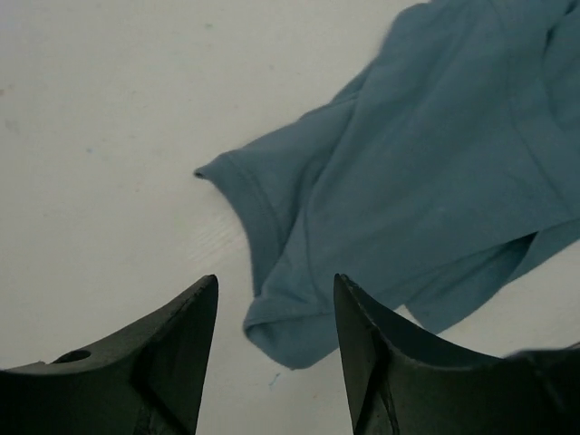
Camera distance of the surface at (39, 62)?
35.1 centimeters.
Does the surface at (236, 386) appear closer to the camera than the surface at (393, 163) in this picture?
No.
Under 20 centimeters from the camera, the surface at (47, 100)?
No.
Who's closer to the camera, the surface at (357, 187) or the surface at (185, 256)?
The surface at (357, 187).
Taking depth into account, what's the distance between the surface at (236, 386) and the surface at (278, 120)?
23.5 centimeters.
So how far is the surface at (39, 62) from the surface at (357, 187)?
34.3 centimeters.
Camera-to-surface at (278, 120) range?
30.2 centimeters.
